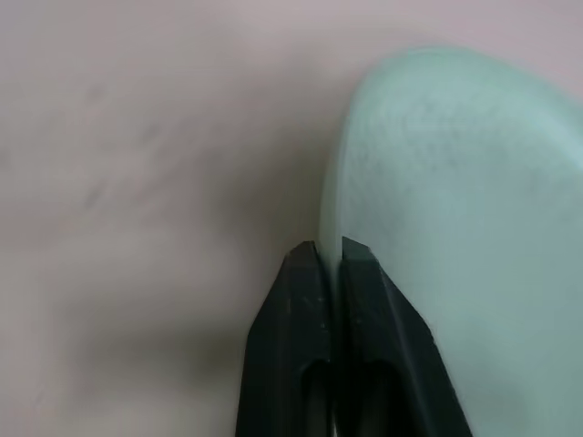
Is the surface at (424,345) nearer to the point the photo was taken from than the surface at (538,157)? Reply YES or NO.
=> YES.
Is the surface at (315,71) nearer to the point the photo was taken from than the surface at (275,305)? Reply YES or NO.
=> NO.
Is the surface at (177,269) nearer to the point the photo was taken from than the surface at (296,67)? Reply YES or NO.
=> YES.
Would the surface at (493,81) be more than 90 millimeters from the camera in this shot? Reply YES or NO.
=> YES.
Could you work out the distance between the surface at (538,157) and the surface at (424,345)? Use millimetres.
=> 145
